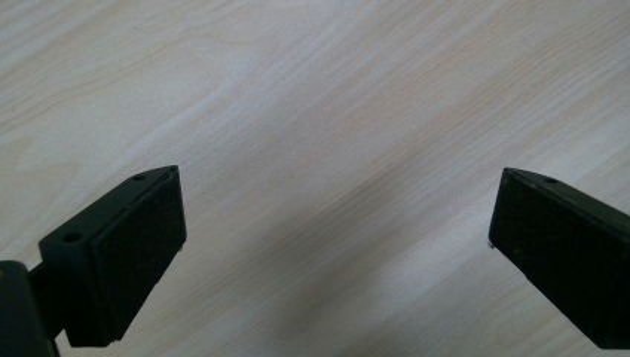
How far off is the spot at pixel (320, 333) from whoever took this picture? Around 13.6 centimeters
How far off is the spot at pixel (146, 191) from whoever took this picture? Around 7.6 centimeters
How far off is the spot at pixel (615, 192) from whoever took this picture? Around 13.9 centimeters
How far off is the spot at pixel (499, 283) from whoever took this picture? Around 13.7 centimeters
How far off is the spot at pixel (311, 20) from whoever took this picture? Around 14.4 centimeters
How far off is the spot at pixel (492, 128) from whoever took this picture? Around 14.1 centimeters
